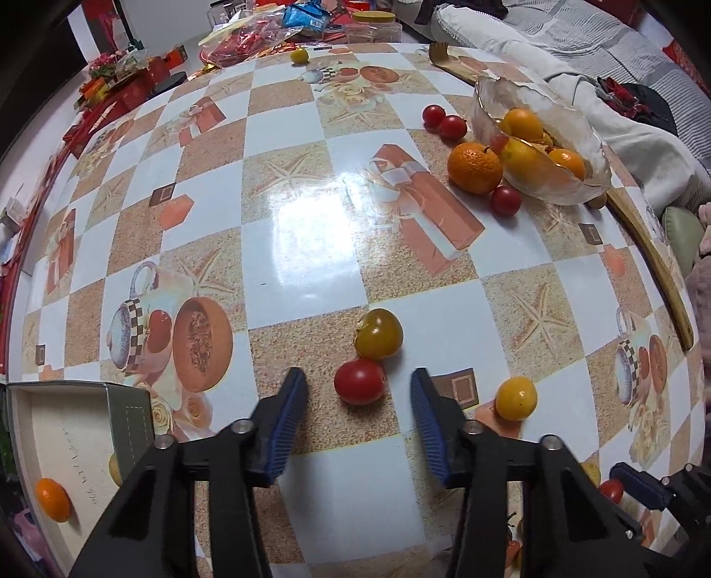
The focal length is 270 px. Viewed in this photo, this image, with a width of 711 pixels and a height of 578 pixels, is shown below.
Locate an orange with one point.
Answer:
[53,499]

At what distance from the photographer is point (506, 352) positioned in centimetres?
12.9

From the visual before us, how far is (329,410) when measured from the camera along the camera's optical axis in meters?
0.121

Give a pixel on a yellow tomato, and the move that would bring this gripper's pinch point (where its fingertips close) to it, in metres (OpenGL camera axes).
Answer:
(379,334), offset (0.009, 0.022, 0.017)

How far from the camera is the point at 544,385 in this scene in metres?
0.122

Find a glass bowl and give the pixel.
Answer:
[573,134]

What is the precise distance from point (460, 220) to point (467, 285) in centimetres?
4.2

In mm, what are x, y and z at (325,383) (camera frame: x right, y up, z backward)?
(-16, -37, -125)

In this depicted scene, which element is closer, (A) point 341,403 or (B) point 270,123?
(A) point 341,403

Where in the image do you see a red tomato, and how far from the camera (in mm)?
(359,381), 109 mm

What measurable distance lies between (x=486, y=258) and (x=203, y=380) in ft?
0.560

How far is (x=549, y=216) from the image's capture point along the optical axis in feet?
0.521

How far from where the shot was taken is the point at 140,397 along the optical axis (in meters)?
0.110

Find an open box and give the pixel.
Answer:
(53, 436)

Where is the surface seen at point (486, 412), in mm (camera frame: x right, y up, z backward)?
(65, -55, -119)

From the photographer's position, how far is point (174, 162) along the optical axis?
0.585 ft

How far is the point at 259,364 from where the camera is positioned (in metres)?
0.127

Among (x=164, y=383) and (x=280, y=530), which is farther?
(x=164, y=383)

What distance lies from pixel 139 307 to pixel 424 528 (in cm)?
21.0

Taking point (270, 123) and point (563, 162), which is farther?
point (270, 123)

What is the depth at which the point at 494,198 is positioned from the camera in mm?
149

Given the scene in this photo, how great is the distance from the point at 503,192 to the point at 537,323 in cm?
8.2
